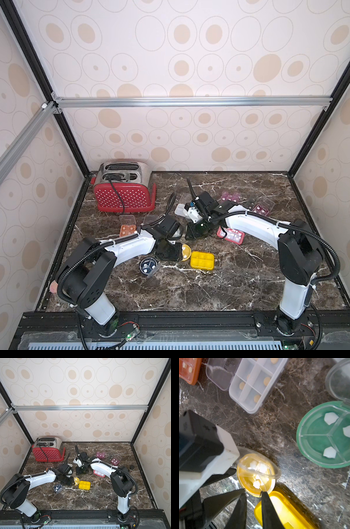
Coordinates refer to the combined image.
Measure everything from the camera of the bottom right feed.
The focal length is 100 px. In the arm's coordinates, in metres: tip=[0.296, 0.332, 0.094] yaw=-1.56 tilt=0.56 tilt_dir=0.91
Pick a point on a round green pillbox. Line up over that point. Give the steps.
Round green pillbox: at (335, 435)
Spot straight below the gripper: (273, 470)
Error right in the picture ≈ 0.077 m
Error up in the picture ≈ 0.056 m
Picture right, in the arm's axes = (cos(yaw), sin(yaw)) = (cos(-1.56), sin(-1.56)) = (0.011, -1.000)
Picture up, in the arm's axes = (-sin(yaw), cos(yaw)) = (1.000, 0.011)
Move = error right * picture right + error up * picture up = 0.077 * (0.011, -1.000) + 0.056 * (1.000, 0.011) = (0.057, -0.076) m
Target = tip + move = (0.296, 0.332) + (0.057, -0.076) = (0.353, 0.256) m
Distance to move = sqrt(0.057^2 + (-0.076)^2) = 0.095 m
Lined up before the move (within 0.02 m)? 0.095 >= 0.02, so no
